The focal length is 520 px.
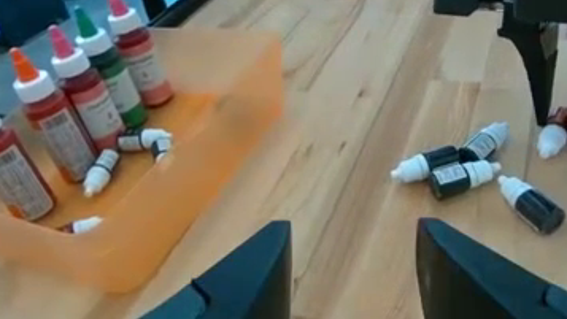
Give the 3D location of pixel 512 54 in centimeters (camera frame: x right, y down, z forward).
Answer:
(21.3, -9.7, 46.6)

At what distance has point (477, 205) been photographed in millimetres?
334

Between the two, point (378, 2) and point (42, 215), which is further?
point (378, 2)

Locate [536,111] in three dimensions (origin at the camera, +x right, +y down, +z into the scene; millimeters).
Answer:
(184, -35, 365)

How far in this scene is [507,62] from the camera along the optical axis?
17.95 inches

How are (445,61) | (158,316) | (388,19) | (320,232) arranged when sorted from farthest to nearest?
1. (388,19)
2. (445,61)
3. (320,232)
4. (158,316)

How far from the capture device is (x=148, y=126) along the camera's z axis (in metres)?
0.504

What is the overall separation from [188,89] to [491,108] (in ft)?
0.979

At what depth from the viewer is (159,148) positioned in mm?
451

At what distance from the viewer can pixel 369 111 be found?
1.459 ft

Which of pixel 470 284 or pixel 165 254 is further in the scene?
pixel 165 254

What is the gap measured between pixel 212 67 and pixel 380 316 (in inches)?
12.10

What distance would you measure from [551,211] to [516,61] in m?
0.206

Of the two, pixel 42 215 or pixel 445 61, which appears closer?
pixel 42 215

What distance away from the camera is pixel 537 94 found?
35.4cm

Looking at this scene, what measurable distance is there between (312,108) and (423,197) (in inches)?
6.05

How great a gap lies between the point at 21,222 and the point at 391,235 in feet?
0.750

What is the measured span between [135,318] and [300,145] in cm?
18.5

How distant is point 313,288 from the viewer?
0.312 metres

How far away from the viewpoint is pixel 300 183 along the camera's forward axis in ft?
1.281

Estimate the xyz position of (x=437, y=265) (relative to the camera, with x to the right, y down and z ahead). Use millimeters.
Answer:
(27, 19, 89)

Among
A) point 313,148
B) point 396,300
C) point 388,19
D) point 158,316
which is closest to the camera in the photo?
point 158,316

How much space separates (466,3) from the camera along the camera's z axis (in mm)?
344
